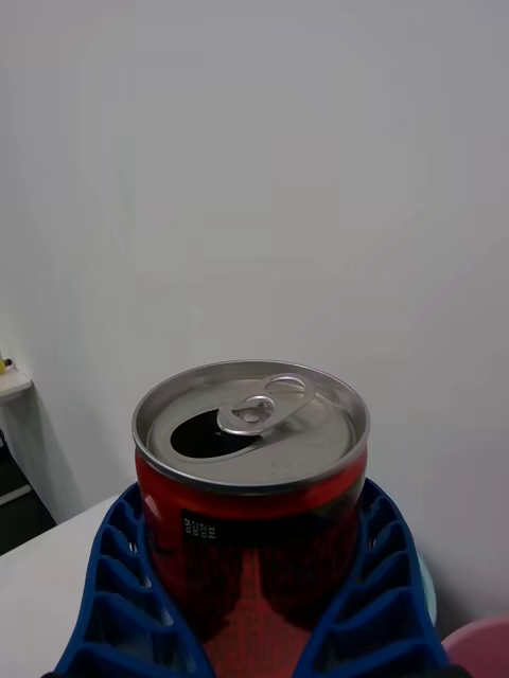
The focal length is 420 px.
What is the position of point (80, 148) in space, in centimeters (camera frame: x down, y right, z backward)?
(-28.7, -25.2, -61.1)

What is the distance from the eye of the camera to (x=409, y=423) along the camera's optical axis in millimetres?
304

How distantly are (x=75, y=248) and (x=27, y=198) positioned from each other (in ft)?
0.85

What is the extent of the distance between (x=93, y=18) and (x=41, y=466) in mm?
1822

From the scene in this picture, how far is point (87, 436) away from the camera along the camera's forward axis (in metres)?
1.05

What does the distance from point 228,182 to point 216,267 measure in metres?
0.09

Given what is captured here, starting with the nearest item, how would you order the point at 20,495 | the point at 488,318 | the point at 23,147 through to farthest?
the point at 488,318 < the point at 23,147 < the point at 20,495

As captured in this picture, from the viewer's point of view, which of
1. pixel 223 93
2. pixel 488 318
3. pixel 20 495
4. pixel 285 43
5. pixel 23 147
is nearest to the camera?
pixel 488 318

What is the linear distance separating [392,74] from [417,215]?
0.08m

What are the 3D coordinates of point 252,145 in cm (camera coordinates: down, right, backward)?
(-16.4, 0.2, -34.5)

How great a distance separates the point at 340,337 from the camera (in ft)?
1.09

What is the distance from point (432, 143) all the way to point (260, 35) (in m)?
0.17

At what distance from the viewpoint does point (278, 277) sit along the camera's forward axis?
1.203 ft

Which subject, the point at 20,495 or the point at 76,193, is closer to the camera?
the point at 76,193

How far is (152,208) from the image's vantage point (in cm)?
49.9

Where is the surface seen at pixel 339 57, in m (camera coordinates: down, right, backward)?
(-0.184, 0.058, -0.265)

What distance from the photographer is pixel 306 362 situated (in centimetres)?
36.9

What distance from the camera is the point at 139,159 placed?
49.0cm

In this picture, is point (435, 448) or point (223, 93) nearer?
point (435, 448)

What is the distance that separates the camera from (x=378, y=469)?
341mm

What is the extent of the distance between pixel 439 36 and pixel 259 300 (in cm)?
23.4

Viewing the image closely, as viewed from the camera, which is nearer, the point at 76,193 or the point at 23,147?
the point at 76,193

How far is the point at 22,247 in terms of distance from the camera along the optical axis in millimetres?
1026
